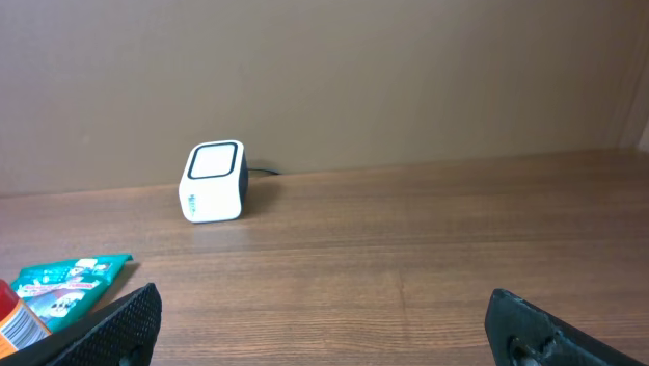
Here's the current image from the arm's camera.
[INFO] the surface at column 564, row 197 vs the surface at column 181, row 120 nearer camera: the surface at column 564, row 197
[INFO] measured depth of the surface at column 479, row 116: 59.3 centimetres
[INFO] distance from the surface at column 305, row 273 to the surface at column 519, row 35: 49.7 centimetres
[INFO] the surface at column 305, row 273 camera distance: 38.4 centimetres
[INFO] the surface at column 385, row 214 camera depth: 48.2 centimetres
[INFO] distance from camera to the surface at column 611, row 184: 50.2 centimetres
[INFO] the surface at column 519, row 35 distance from viewpoint: 53.2 centimetres
